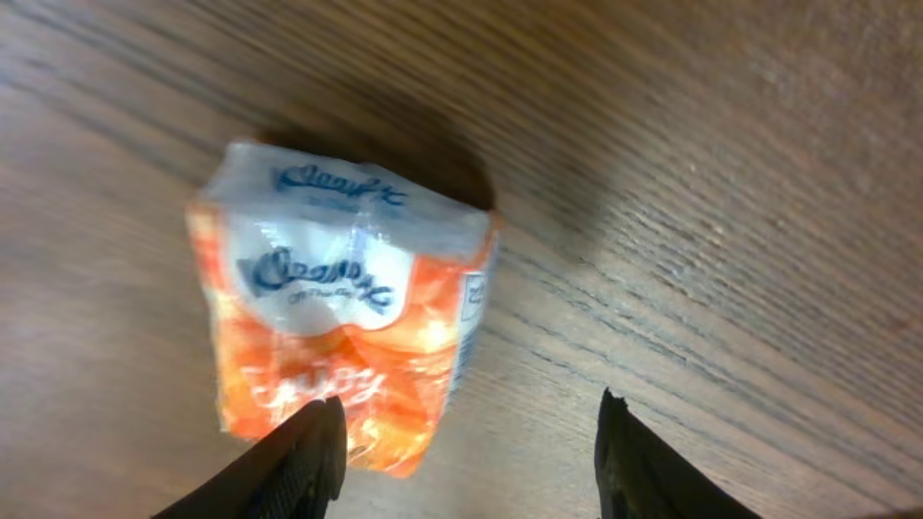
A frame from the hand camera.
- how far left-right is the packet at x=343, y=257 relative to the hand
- left: 0.8 in
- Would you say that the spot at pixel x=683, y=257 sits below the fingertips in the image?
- no
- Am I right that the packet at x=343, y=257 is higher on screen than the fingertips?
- yes
